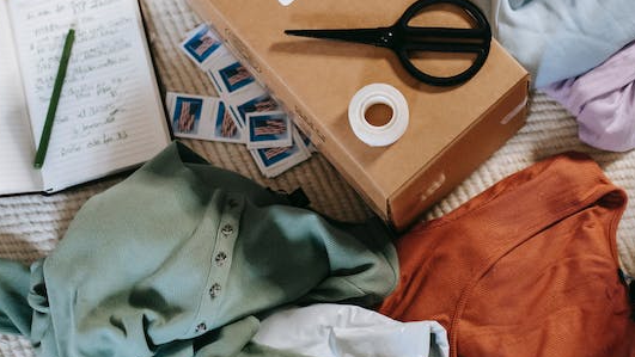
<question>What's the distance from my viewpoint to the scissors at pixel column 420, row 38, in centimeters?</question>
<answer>Maybe 80.3 cm.</answer>
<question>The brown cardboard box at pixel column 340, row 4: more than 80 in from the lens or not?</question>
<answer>No.</answer>
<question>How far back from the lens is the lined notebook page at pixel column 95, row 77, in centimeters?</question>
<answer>I'd say 98.5 cm.</answer>
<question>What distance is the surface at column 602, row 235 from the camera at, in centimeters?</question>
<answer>The surface at column 602, row 235 sits about 93.4 cm away.</answer>
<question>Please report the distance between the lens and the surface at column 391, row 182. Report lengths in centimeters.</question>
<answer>79.9 cm from the camera.</answer>
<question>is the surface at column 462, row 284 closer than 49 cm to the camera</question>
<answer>No.</answer>
